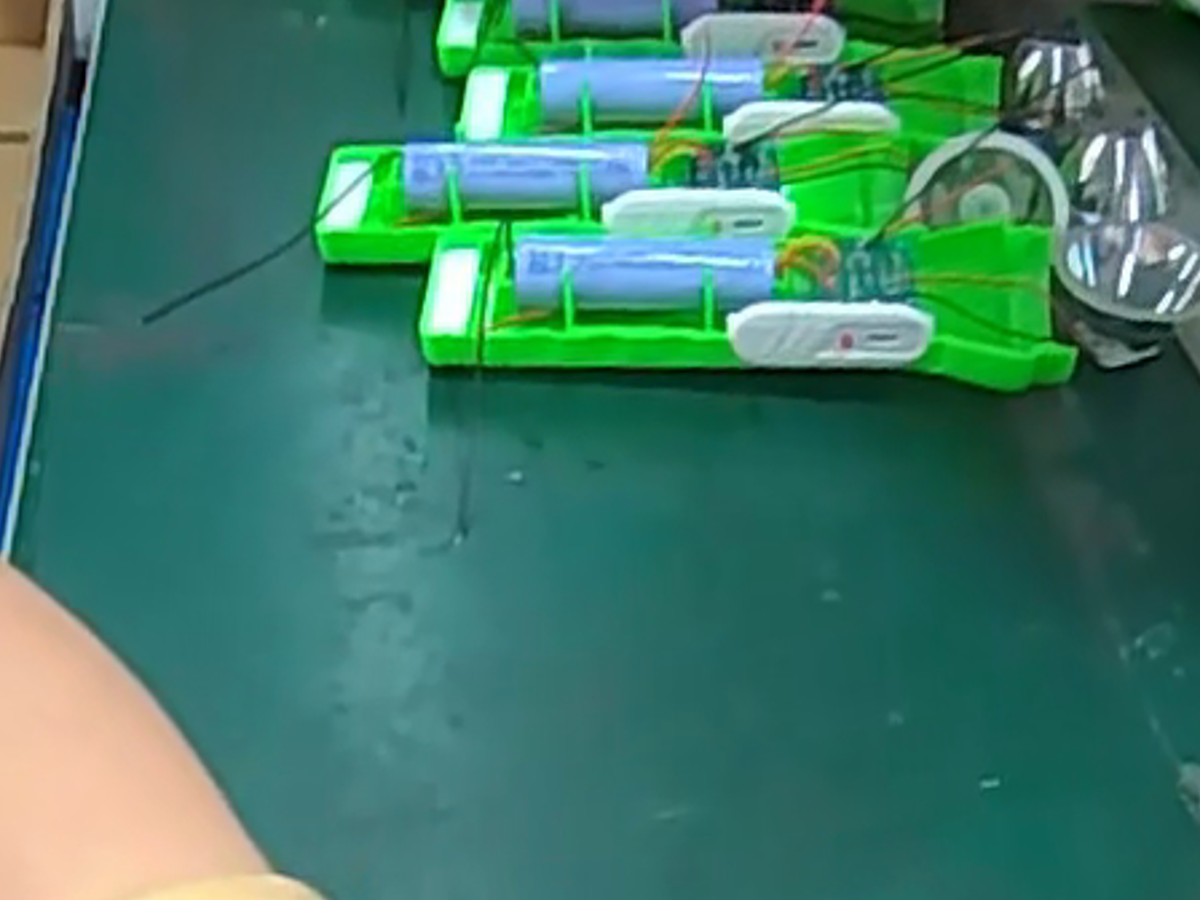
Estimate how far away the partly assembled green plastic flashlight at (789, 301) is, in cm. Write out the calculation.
Endpoints: (418, 309), (1053, 309)
Physical size ≈ 16.5 cm
Size in pixels = 1053 − 418 = 635 px
Focal length ≈ 1790 px
Depth = focal length × physical size / size in pixels = 1790 × 16.5 / 635 = 46.5 cm
